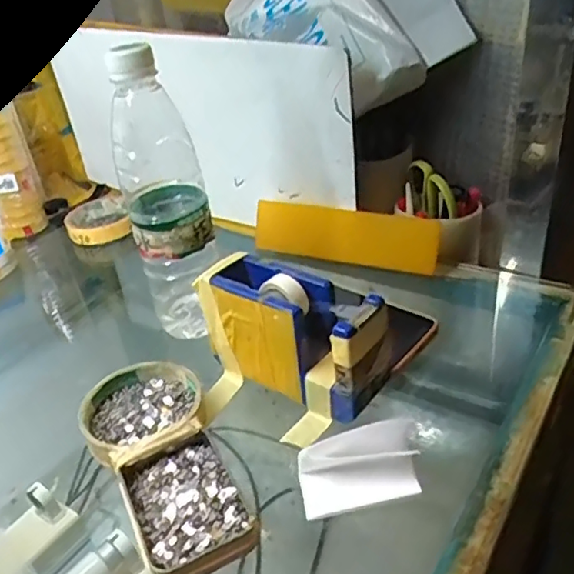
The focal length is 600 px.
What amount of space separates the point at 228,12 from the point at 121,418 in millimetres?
462

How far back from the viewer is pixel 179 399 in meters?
0.426

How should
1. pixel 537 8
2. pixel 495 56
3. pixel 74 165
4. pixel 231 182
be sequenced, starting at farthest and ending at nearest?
pixel 74 165 > pixel 231 182 > pixel 495 56 > pixel 537 8

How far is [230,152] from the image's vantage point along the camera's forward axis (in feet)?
2.088

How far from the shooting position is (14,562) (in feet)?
1.069

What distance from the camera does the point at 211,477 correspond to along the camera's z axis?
0.361 m

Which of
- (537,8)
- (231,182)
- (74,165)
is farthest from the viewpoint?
(74,165)

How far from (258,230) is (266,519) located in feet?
0.945

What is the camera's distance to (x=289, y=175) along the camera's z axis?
606mm

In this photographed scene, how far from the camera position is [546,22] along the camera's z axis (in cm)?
43.0

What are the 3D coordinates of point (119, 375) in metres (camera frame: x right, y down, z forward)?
(-0.123, 0.065, 0.436)

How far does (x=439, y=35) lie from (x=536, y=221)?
0.193 metres

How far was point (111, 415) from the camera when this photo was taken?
16.52 inches

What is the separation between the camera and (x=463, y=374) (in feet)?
2.203

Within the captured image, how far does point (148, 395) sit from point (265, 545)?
189mm

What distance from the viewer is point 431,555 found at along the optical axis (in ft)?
1.686

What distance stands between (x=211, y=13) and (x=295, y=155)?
30.6 centimetres

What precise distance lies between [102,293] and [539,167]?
26.21 inches

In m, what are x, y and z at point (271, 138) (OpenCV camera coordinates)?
(-0.016, -0.149, 0.598)

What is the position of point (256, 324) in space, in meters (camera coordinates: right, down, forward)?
(-0.021, 0.026, 0.407)

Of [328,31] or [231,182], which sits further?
[231,182]

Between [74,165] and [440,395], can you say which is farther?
[74,165]

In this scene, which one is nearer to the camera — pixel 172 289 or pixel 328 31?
pixel 172 289
